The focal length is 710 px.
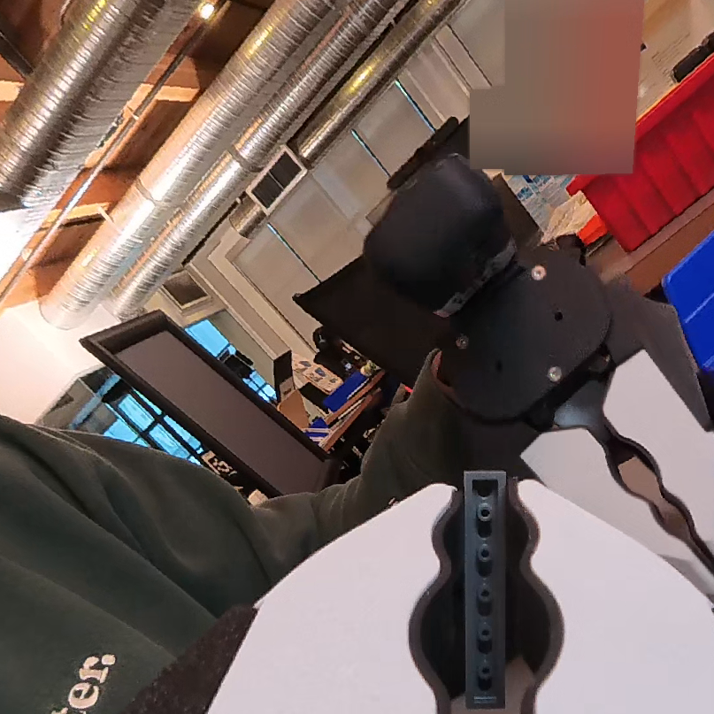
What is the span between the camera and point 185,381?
3.014ft

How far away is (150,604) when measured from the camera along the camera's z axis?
14.56 inches

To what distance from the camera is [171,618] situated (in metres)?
0.37

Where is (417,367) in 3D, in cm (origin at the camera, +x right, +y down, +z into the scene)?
(10.5, 3.2, 123.9)

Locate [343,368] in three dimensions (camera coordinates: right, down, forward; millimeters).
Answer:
(-68, 143, 4981)

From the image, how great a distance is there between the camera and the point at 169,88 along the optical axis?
5.71 meters

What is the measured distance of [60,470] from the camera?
0.41m

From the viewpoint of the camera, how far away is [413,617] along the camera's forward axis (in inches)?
3.48

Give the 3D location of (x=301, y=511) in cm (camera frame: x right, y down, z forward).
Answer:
(-3.8, 11.0, 48.9)

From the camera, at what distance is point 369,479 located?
1.375ft

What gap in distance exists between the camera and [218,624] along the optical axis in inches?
3.62

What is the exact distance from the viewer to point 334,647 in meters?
0.08
